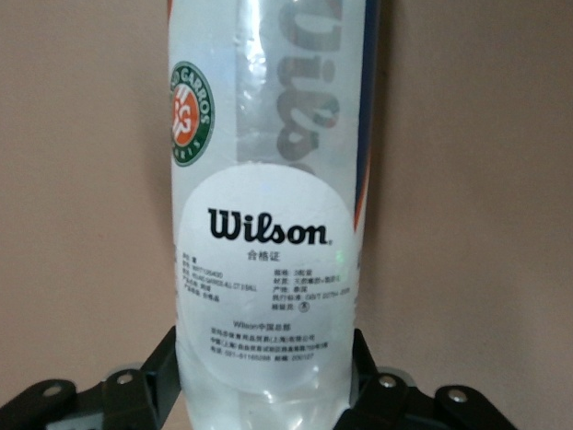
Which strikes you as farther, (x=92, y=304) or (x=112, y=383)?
(x=92, y=304)

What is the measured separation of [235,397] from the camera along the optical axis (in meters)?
0.112

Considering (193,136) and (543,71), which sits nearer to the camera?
(193,136)

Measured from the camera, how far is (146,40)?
181mm

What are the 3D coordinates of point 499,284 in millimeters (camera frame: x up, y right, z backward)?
(-36, 108, -179)

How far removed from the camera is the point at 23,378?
0.215m

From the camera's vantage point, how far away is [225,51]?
3.81 inches

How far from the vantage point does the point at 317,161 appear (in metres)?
0.102

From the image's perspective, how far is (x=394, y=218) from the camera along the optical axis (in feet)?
0.591

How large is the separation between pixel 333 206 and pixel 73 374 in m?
0.202

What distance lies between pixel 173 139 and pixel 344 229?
2.38 inches

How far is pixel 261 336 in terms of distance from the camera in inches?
4.25

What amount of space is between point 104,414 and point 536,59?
217mm

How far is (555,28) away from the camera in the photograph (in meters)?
0.162

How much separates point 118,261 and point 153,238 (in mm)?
25

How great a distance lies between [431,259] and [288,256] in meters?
0.106

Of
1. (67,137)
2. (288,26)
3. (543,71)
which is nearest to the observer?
(288,26)

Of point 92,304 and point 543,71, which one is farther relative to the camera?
point 92,304

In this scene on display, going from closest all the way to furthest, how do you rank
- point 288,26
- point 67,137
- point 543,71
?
point 288,26 → point 543,71 → point 67,137

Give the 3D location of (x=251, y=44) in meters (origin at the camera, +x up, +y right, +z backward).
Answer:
(0.045, -0.009, -0.095)

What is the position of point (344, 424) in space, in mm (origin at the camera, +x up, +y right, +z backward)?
(-52, 14, -86)

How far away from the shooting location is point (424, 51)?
6.63 inches
